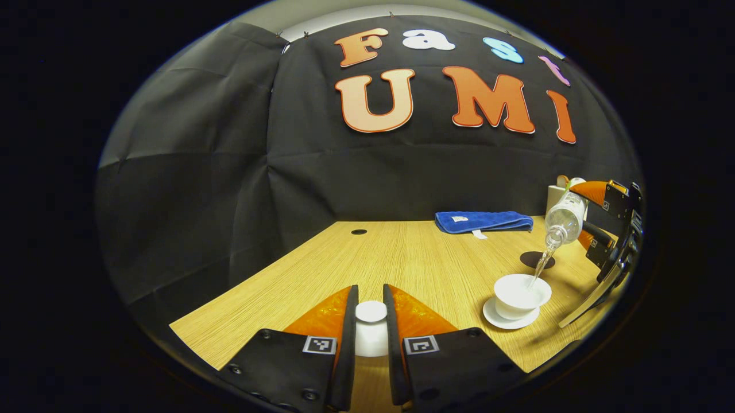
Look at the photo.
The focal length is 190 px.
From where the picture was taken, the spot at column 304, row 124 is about 24.9 inches away.
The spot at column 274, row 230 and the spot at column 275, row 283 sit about 17.3 inches from each other.
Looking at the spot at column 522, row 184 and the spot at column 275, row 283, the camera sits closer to the spot at column 275, row 283.
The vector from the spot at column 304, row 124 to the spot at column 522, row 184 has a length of 35.9 inches.
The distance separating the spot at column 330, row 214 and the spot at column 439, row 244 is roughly 18.6 inches.
